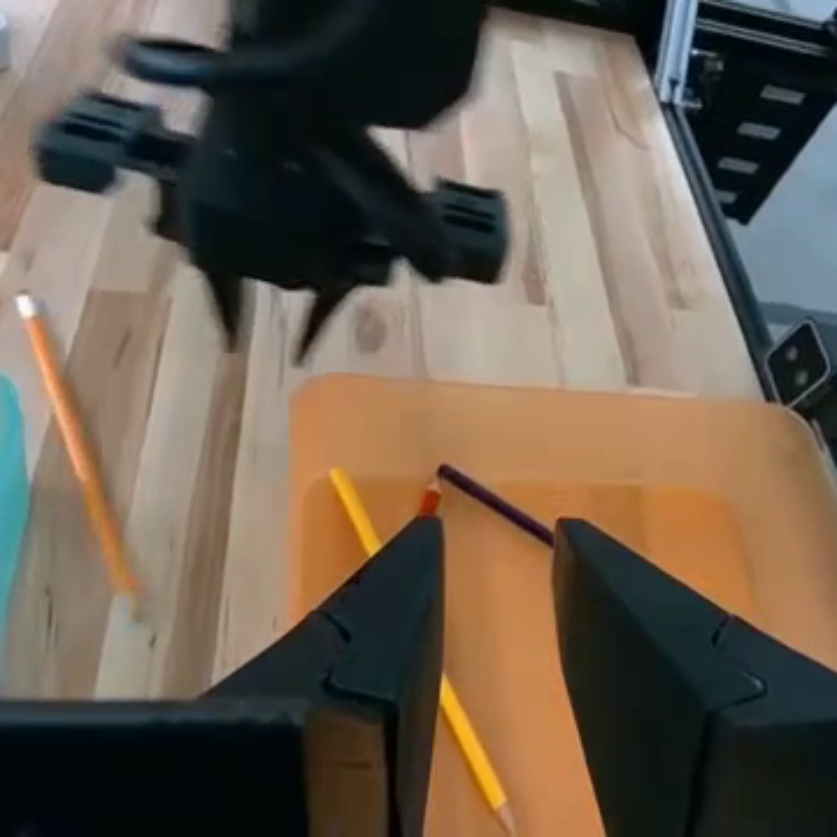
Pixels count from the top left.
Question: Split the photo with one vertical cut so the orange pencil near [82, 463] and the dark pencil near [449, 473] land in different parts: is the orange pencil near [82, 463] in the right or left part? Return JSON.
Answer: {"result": "left"}

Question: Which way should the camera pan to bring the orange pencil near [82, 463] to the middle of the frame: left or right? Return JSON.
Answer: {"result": "left"}

